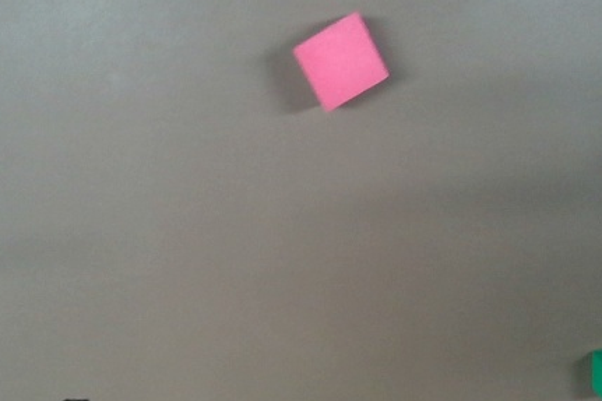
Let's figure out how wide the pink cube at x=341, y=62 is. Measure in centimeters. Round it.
Probably around 6 centimeters.

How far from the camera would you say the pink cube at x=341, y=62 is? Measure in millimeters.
Close to 445 millimeters.

